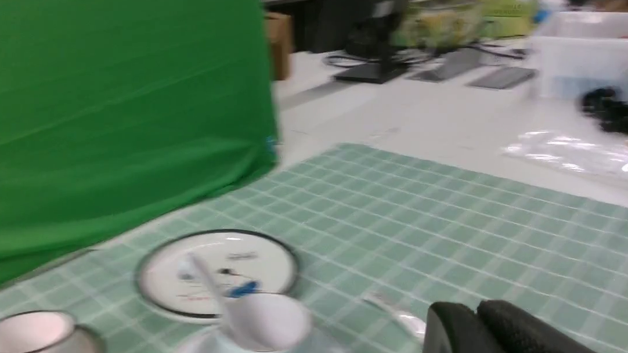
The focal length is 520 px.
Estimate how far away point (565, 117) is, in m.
1.156
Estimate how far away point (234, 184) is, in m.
0.883
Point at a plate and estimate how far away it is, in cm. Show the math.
Pixel: (247, 258)
Edges: (147, 300), (284, 243)
Span in pixels = sqrt((284 - 147)**2 + (300 - 243)**2) = 148 px
Real span ~ 18.1 cm
Distance from the camera = focal length * real span / span in pixels = 520 * 18.1 / 148 = 63.6 cm
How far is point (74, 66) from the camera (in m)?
0.646
